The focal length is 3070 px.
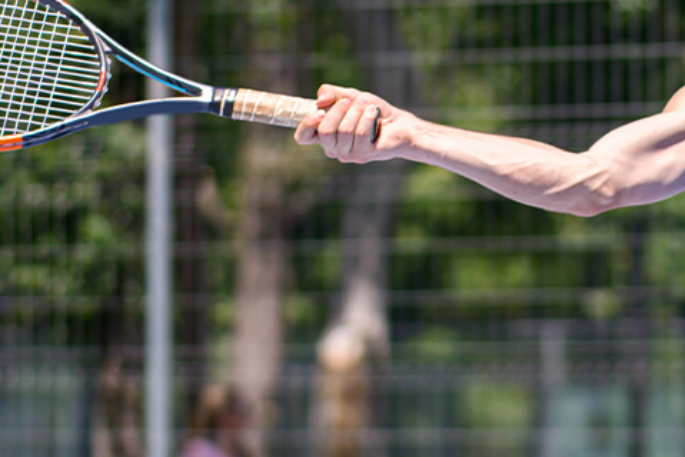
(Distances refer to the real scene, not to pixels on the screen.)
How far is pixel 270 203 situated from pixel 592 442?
3.62 meters

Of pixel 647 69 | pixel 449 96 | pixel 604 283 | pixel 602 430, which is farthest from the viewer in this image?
pixel 604 283

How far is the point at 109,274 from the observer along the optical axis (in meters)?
13.8

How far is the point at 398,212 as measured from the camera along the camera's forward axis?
48.1ft

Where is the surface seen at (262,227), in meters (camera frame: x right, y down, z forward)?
(-0.53, 0.00, 20.48)

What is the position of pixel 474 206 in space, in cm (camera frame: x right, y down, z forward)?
(72, -12, 1677)

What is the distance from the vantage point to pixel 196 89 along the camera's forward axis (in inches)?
240

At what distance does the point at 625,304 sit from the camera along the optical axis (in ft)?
70.3

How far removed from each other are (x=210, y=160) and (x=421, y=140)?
11409 mm

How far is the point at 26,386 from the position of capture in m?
13.1

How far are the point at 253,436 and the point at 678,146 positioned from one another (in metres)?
9.42

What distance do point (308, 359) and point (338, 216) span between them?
23.0 feet

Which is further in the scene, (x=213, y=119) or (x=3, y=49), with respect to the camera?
(x=213, y=119)

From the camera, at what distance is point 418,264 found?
53.8ft

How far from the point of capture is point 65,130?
6.31 meters

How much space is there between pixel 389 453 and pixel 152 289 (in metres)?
4.45

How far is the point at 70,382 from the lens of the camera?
13672 mm

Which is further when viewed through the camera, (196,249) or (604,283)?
(604,283)

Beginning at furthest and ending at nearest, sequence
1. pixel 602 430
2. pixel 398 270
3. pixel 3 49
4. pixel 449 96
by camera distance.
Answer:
1. pixel 602 430
2. pixel 398 270
3. pixel 449 96
4. pixel 3 49

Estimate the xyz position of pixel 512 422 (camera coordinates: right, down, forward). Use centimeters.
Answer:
(128, 146, 2306)

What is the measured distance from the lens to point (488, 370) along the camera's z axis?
11.8 m

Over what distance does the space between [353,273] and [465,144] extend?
25.8 feet

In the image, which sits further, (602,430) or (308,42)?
(602,430)
